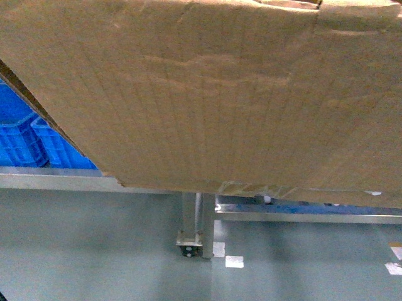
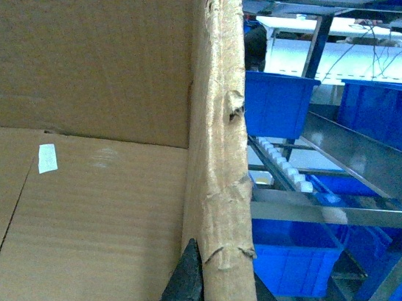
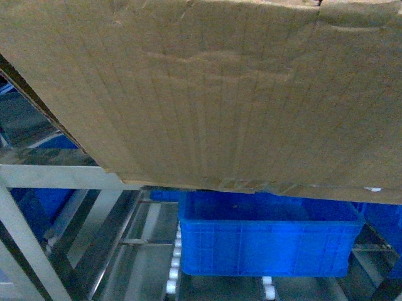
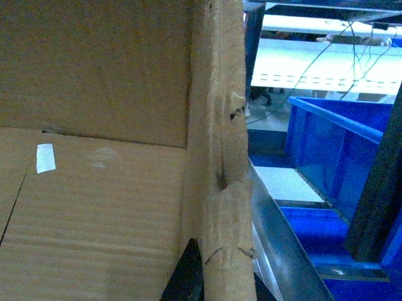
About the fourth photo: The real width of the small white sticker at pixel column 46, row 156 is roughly 0.016 m.
